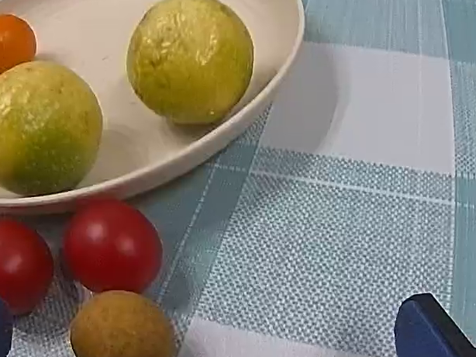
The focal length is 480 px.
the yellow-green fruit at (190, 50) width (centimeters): 5
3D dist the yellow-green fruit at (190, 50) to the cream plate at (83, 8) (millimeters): 153
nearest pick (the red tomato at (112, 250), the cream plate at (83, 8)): red tomato
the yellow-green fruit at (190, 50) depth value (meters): 0.18
